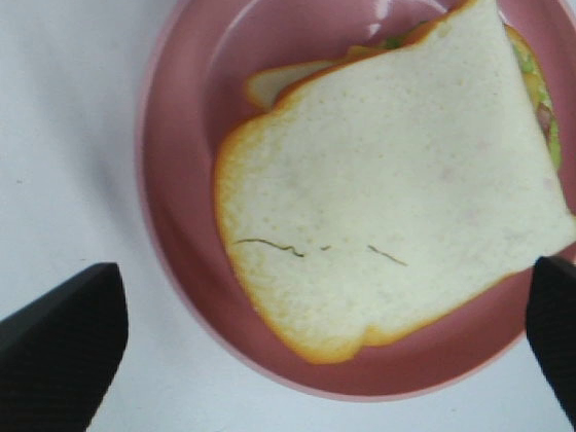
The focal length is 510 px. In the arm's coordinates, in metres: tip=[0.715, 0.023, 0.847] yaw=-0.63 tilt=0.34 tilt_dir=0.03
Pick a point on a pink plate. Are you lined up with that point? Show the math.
Pink plate: at (282, 0)
Spot straight below the gripper: (274, 221)
Gap right in the picture ≈ 0.011 m
Gap up in the picture ≈ 0.083 m
Picture right, in the arm's axes = (cos(yaw), sin(yaw)) = (cos(-0.63), sin(-0.63)) = (0.808, -0.589)
Picture up, in the arm's axes = (-sin(yaw), cos(yaw)) = (0.589, 0.808)
Move = gap right × picture right + gap up × picture up = 0.011 × (0.808, -0.589) + 0.083 × (0.589, 0.808) = (0.058, 0.061) m
Target = tip + move = (0.715, 0.023) + (0.058, 0.061) = (0.773, 0.084) m
Distance to move = √(0.058² + 0.061²) = 0.084 m
Lined up (within 0.02 m)? 0.084 ≥ 0.02, so no
